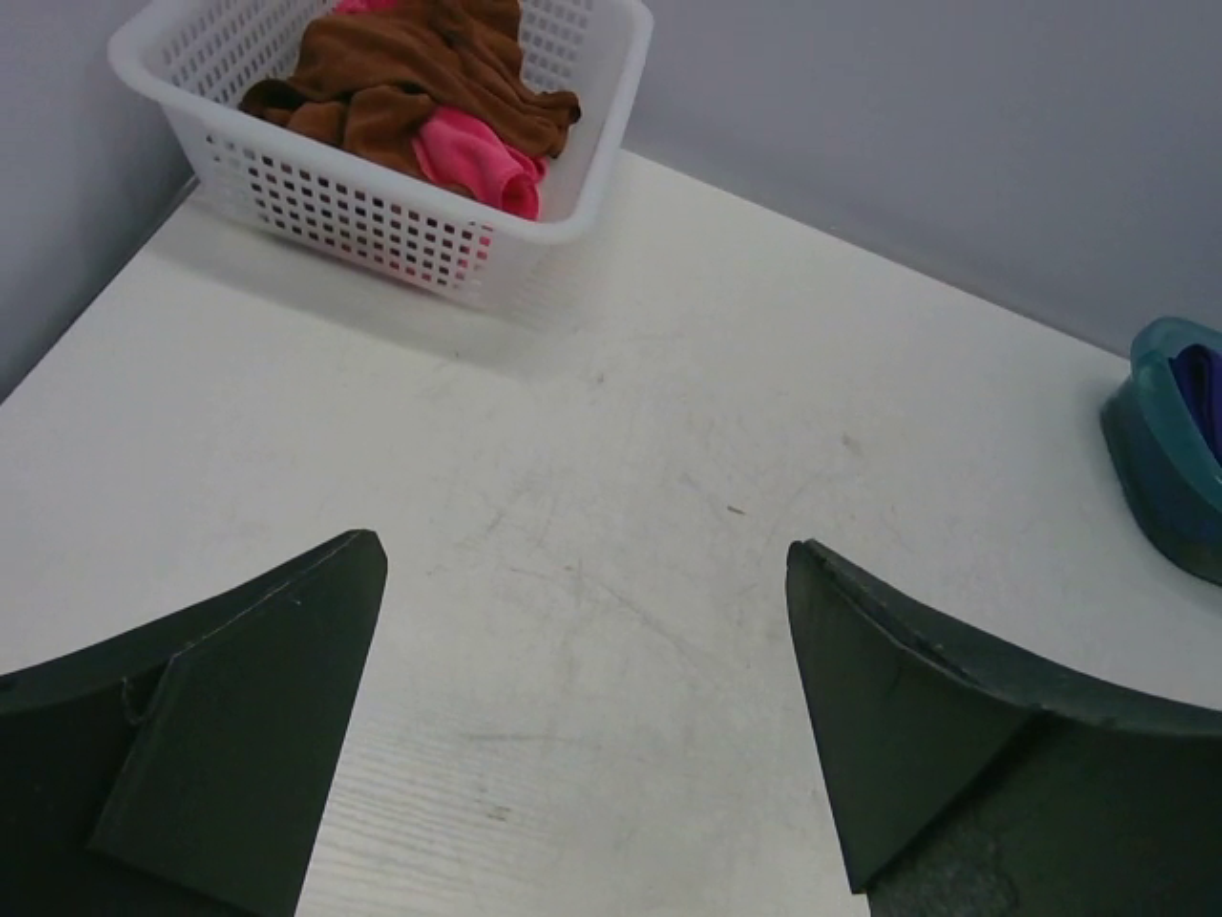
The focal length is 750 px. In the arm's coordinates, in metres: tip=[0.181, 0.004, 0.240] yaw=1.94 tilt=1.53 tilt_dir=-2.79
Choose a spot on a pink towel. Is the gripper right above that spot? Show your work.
Pink towel: at (461, 151)
Going straight down, the gripper lands at: (425, 802)
Offset right in the image ≈ -0.047 m (measured in the arm's xy plane; from this camera angle, the point appears right of the landing spot)
Offset up in the image ≈ 0.387 m
Image right, in the arm's axes = (cos(yaw), sin(yaw)) = (cos(1.94), sin(1.94)) = (-0.361, 0.933)
Image up, in the arm's axes = (-sin(yaw), cos(yaw)) = (-0.933, -0.361)
Move = offset right · image right + offset up · image up = -0.047 · (-0.361, 0.933) + 0.387 · (-0.933, -0.361) = (-0.344, -0.184) m
Target = tip + move = (0.181, 0.004) + (-0.344, -0.184) = (-0.163, -0.180) m
Length of the move = √((-0.344)² + (-0.184)²) = 0.390 m
Lined up (within 0.02 m)? 0.390 ≥ 0.02, so no
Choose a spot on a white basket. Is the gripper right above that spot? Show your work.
White basket: at (188, 56)
Going straight down, the gripper lands at: (425, 802)
Offset right in the image ≈ -0.206 m
Offset up in the image ≈ 0.364 m
Image right, in the arm's axes = (cos(yaw), sin(yaw)) = (cos(1.94), sin(1.94)) = (-0.361, 0.933)
Image up, in the arm's axes = (-sin(yaw), cos(yaw)) = (-0.933, -0.361)
Move = offset right · image right + offset up · image up = -0.206 · (-0.361, 0.933) + 0.364 · (-0.933, -0.361) = (-0.265, -0.324) m
Target = tip + move = (0.181, 0.004) + (-0.265, -0.324) = (-0.084, -0.320) m
Length of the move = √((-0.265)² + (-0.324)²) = 0.419 m
Lined up (within 0.02 m)? 0.419 ≥ 0.02, so no
